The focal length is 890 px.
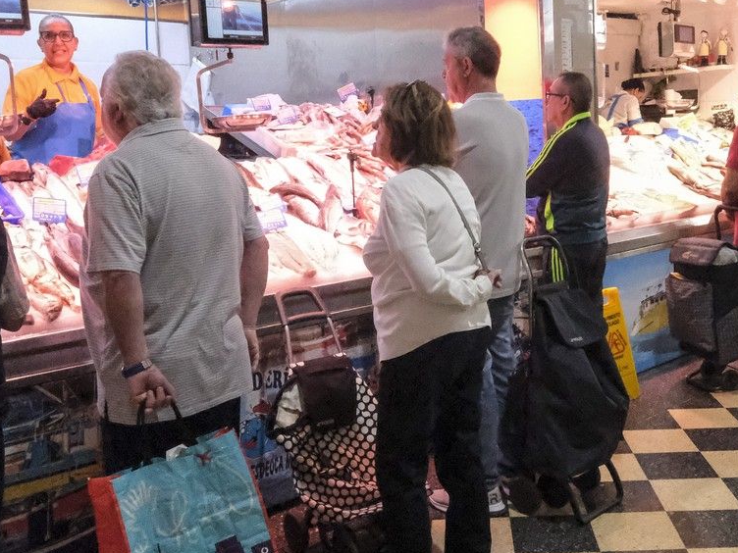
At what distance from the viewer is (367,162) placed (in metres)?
4.50

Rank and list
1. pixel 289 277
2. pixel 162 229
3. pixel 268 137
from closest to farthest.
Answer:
pixel 162 229
pixel 289 277
pixel 268 137

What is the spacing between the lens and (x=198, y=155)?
239 cm

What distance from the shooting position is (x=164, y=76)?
2349 mm

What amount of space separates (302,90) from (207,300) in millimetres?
4197

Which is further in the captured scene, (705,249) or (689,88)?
(689,88)

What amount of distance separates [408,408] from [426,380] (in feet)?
0.30

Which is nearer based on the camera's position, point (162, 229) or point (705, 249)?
point (162, 229)

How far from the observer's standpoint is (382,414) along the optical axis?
2568mm

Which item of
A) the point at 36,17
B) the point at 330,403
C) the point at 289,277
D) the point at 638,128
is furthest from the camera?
the point at 36,17

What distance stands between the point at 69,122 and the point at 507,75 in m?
2.29

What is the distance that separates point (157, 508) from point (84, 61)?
7821 mm

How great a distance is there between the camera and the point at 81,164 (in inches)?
155

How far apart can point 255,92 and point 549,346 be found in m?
4.51

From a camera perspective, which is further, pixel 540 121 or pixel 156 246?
pixel 540 121

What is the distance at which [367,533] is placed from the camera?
311 cm

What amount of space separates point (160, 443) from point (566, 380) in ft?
4.59

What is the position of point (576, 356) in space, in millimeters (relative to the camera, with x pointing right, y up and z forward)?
(732, -282, 3074)

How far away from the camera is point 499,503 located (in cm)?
348

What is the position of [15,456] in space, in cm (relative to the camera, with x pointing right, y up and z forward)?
(-109, -56, 283)

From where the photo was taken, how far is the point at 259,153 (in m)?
4.66

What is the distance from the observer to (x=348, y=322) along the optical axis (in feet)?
12.0

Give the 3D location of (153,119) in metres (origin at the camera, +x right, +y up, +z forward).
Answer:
(-0.55, 0.40, 2.33)
